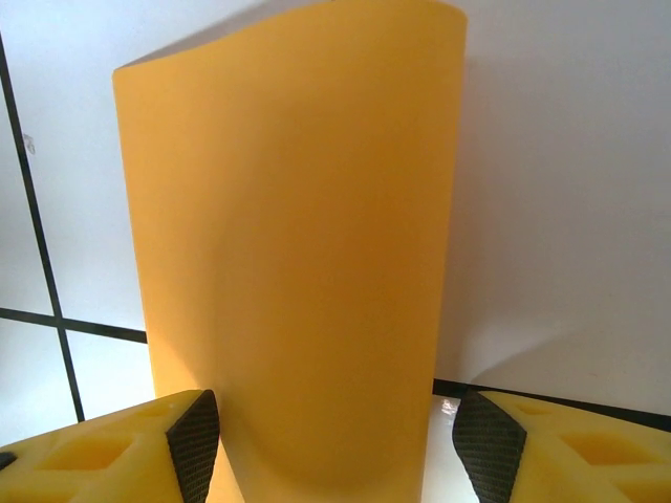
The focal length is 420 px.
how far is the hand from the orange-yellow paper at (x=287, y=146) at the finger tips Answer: approximately 5.9 centimeters
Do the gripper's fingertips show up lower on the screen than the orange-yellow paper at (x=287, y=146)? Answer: yes
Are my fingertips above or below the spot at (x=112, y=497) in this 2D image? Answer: above
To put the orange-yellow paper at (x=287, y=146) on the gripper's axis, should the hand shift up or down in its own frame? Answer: up
